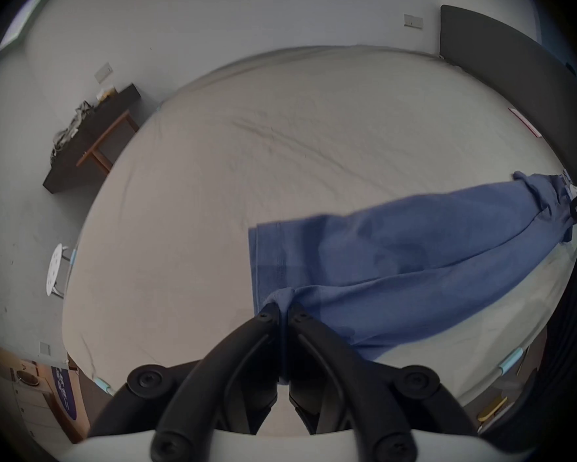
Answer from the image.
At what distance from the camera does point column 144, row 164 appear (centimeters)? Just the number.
39.3

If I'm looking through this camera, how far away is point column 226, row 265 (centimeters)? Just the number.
20.9

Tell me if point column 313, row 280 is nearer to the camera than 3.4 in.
No.

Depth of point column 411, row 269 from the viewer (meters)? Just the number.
0.161

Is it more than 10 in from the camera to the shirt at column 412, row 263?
No.

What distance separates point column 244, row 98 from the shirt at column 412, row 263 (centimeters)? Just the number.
57.5

